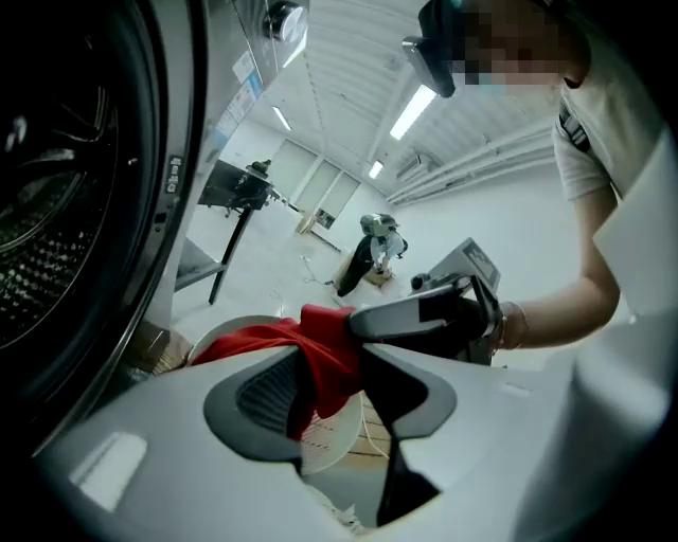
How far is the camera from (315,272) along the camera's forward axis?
8.526 feet

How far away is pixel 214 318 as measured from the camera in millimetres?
843

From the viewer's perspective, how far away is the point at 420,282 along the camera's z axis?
0.188 metres

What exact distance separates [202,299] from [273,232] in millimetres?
2269

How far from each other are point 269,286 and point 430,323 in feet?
5.327

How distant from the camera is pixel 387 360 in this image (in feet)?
0.275

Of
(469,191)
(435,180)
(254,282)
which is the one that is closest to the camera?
(254,282)

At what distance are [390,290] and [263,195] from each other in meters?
1.912

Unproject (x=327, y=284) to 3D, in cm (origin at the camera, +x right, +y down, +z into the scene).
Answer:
(-12.1, 24.7, 247.3)

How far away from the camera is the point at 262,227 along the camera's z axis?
286.0cm

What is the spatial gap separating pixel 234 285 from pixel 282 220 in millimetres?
2006

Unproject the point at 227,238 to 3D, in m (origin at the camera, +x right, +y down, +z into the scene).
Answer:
(-1.388, -0.382, 1.806)

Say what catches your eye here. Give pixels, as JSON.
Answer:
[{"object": "red garment", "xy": [328, 359]}]

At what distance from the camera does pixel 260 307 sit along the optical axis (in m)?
1.214

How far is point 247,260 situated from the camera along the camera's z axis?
1669mm

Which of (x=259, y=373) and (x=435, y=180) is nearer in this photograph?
(x=259, y=373)

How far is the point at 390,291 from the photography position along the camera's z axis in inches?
82.38
